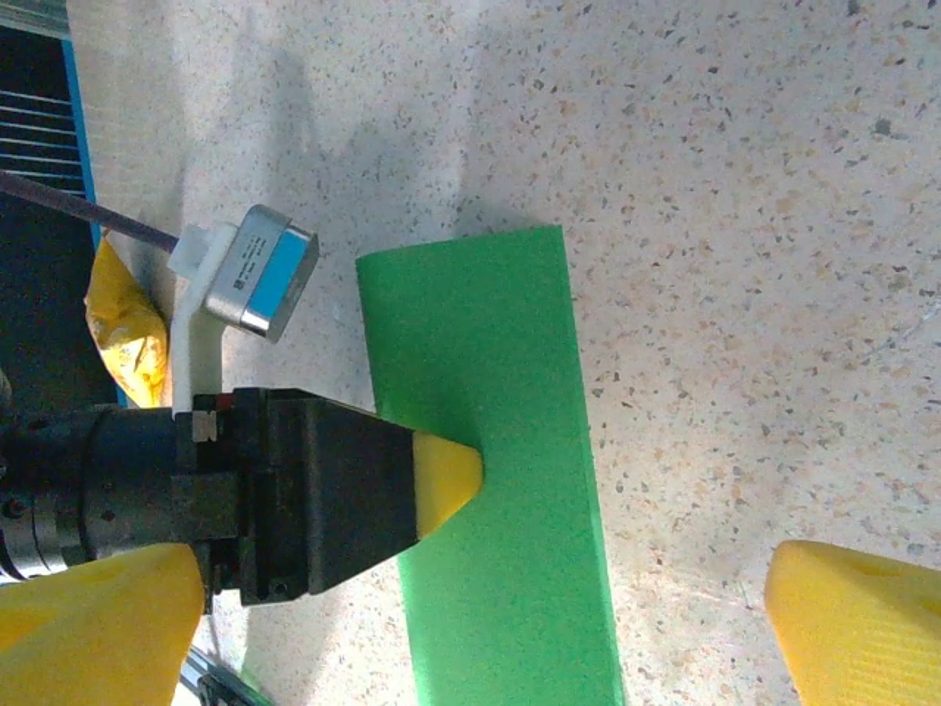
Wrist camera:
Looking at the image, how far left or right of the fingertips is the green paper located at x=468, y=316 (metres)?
left: 0.004 meters
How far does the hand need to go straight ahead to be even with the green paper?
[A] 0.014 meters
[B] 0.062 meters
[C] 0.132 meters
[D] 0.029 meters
C
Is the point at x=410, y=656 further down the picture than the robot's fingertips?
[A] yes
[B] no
A
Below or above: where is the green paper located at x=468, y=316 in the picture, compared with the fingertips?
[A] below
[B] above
B
